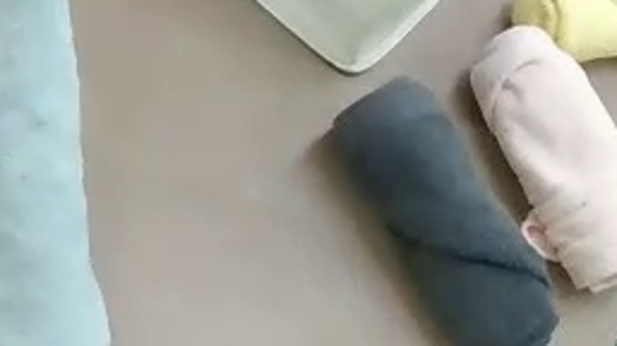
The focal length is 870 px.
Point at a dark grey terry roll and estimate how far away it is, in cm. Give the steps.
Pixel: (478, 275)
Edge pixels: (404, 256), (492, 198)
Size in the image = √((492 - 404)² + (256 - 198)²) = 105 px
Real size ≈ 7.2 cm
Depth = focal length × real size / size in the image = 870 × 7.2 / 105 = 59.7 cm
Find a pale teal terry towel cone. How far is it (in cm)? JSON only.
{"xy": [8, 90], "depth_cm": 40.7}
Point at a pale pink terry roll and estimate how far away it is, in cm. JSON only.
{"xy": [591, 222], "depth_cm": 61.4}
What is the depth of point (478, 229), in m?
0.553
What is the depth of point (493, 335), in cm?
54.3
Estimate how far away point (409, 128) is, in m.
0.571
